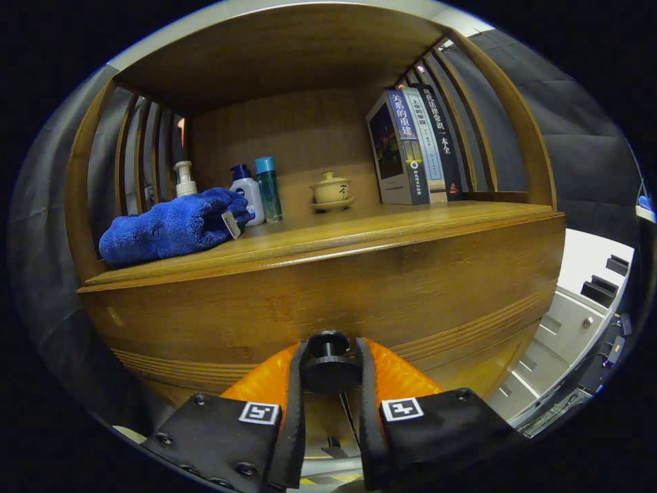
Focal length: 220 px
1. Please tell me the depth of pixel 404,313 as seen from the camera.
A: 6.8 centimetres B: 32.9 centimetres C: 15.0 centimetres D: 72.1 centimetres
C
2. Compute the depth of pixel 304,189 in camera coordinates.
A: 48.6 centimetres B: 18.2 centimetres C: 29.8 centimetres
A
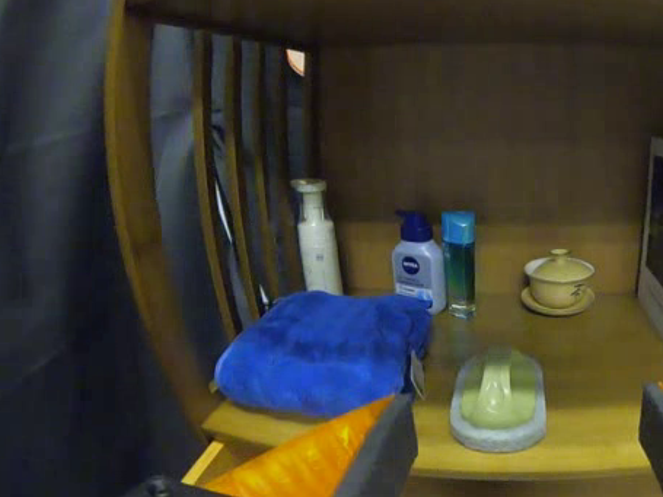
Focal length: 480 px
3. Please tell me the depth of pixel 289,31 as seen from the camera.
A: 68.2 centimetres B: 44.9 centimetres C: 103.6 centimetres
B
4. Compute the depth of pixel 144,194 in camera coordinates.
A: 22.7 centimetres B: 35.2 centimetres C: 14.6 centimetres
B
